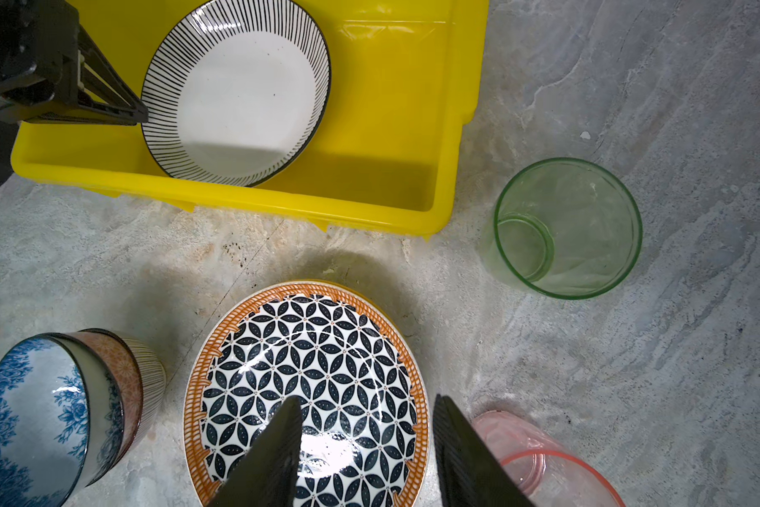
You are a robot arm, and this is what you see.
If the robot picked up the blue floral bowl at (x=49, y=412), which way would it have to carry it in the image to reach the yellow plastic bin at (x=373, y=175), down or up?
up

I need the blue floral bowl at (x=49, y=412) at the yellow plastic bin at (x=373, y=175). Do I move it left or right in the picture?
right

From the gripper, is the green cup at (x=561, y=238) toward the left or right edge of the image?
right

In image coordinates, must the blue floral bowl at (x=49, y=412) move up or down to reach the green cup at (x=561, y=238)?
up

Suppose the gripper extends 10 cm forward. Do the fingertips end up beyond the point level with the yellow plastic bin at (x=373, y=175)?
no

